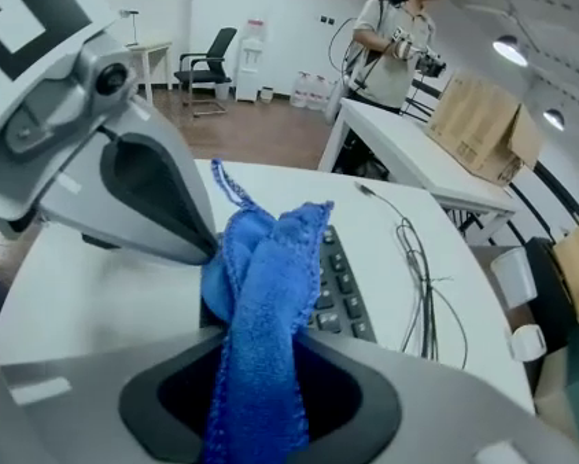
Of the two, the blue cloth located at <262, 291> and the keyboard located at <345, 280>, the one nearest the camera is the blue cloth.
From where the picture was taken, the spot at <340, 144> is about 90.2 cm away.
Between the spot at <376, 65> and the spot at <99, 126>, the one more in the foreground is the spot at <99, 126>.
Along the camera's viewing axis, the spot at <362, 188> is 31.4 cm out.
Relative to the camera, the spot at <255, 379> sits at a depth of 6.5 cm.
